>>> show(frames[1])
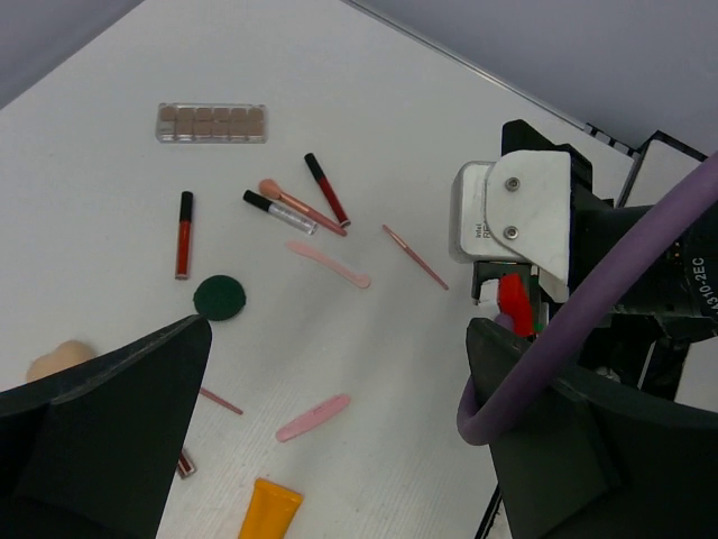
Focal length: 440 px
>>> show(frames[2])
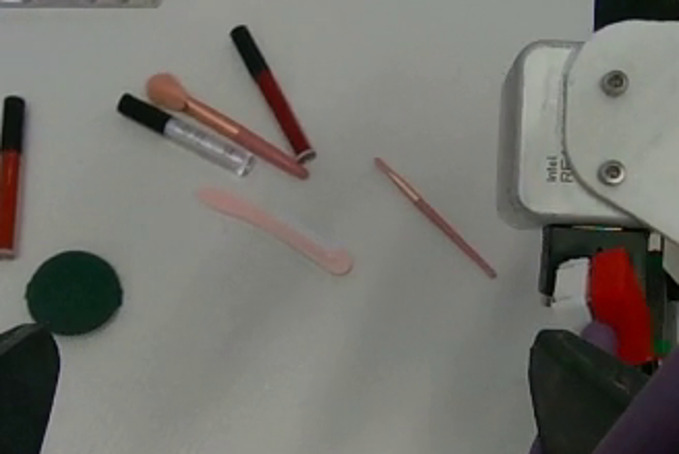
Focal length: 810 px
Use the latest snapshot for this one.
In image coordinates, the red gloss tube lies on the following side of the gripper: left.
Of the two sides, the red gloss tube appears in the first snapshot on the left.
